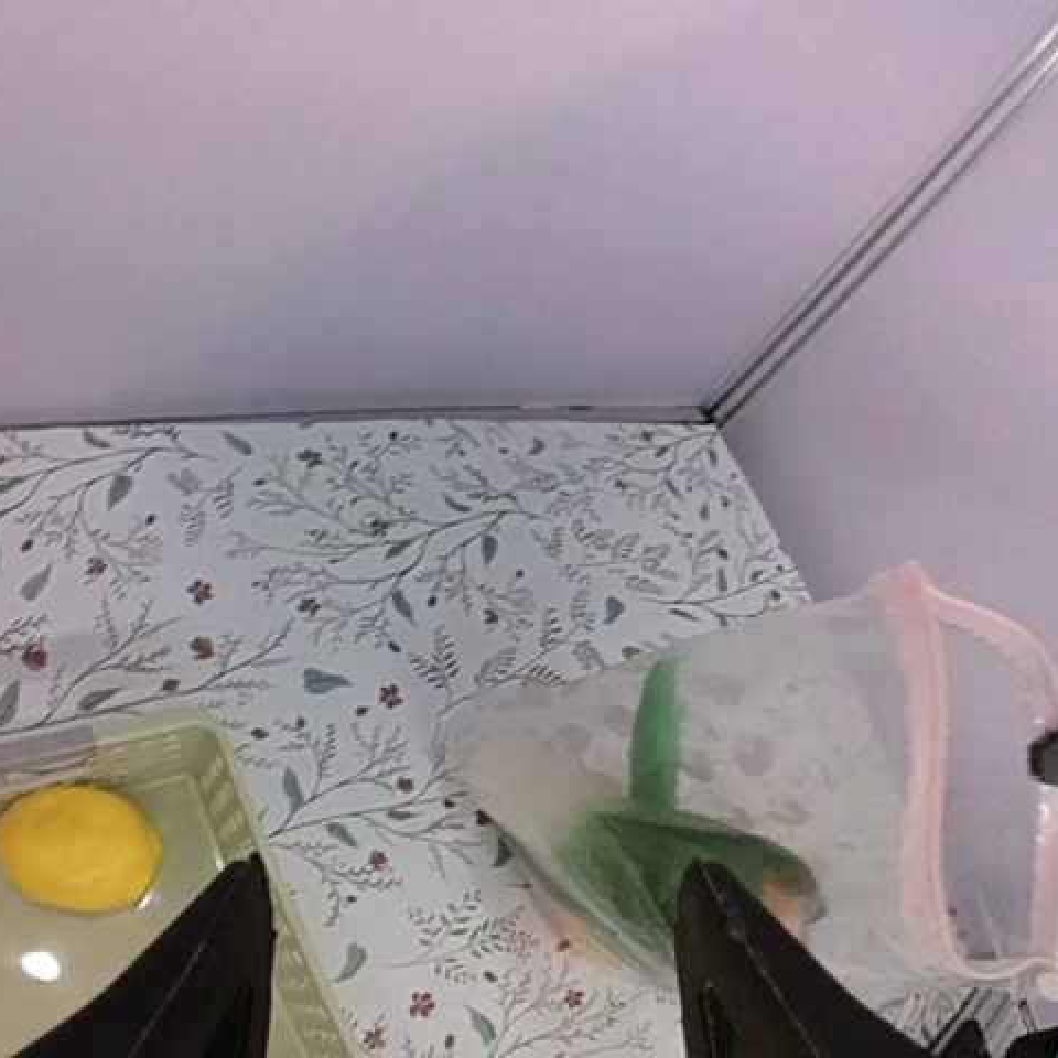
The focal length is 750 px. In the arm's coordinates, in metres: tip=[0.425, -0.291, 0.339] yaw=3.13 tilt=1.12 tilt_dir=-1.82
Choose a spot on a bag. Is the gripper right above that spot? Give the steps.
Bag: at (779, 774)
Going straight down, the gripper lands at: (201, 943)
Error right in the image ~ 0.170 m
Error up in the image ~ 0.058 m
Image right, in the arm's axes = (cos(yaw), sin(yaw)) = (cos(3.13), sin(3.13)) = (-1.000, 0.012)
Image up, in the arm's axes = (-sin(yaw), cos(yaw)) = (-0.012, -1.000)
Move = error right * image right + error up * image up = 0.170 * (-1.000, 0.012) + 0.058 * (-0.012, -1.000) = (-0.171, -0.056) m
Target = tip + move = (0.425, -0.291) + (-0.171, -0.056) = (0.254, -0.347) m
Length of the move = sqrt((-0.171)**2 + (-0.056)**2) = 0.180 m
Lined up (within 0.02 m)? 0.180 >= 0.02, so no
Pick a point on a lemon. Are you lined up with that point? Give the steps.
Lemon: at (78, 847)
Going straight down, the gripper lands at: (201, 943)
Error right in the image ~ -0.071 m
Error up in the image ~ 0.034 m
Image right, in the arm's axes = (cos(yaw), sin(yaw)) = (cos(3.13), sin(3.13)) = (-1.000, 0.012)
Image up, in the arm's axes = (-sin(yaw), cos(yaw)) = (-0.012, -1.000)
Move = error right * image right + error up * image up = -0.071 * (-1.000, 0.012) + 0.034 * (-0.012, -1.000) = (0.071, -0.035) m
Target = tip + move = (0.425, -0.291) + (0.071, -0.035) = (0.496, -0.326) m
Length of the move = sqrt(0.071**2 + (-0.035)**2) = 0.079 m
Lined up (within 0.02 m)? 0.079 >= 0.02, so no
